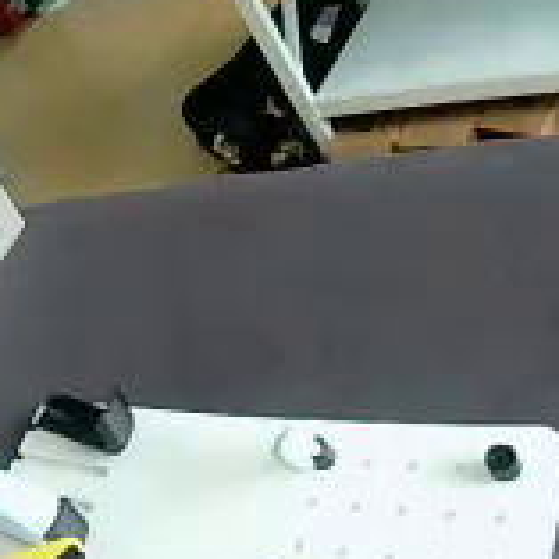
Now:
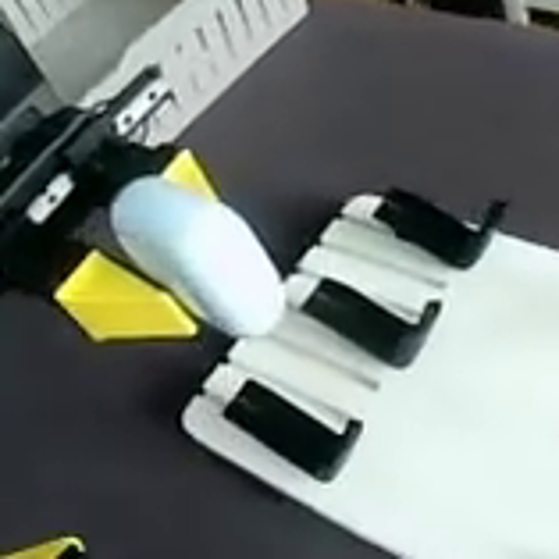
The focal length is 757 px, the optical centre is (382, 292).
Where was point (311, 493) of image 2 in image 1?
out of view
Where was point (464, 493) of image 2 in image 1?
out of view
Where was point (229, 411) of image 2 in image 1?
out of view
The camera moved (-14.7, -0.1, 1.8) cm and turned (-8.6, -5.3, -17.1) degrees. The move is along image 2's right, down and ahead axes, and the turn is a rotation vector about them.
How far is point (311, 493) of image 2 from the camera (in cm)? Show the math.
Match in image 1: out of view, so can't triangulate
Estimated depth ≈ 30.7 cm
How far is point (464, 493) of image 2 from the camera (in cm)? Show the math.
Match in image 1: out of view, so can't triangulate
Estimated depth ≈ 29.0 cm
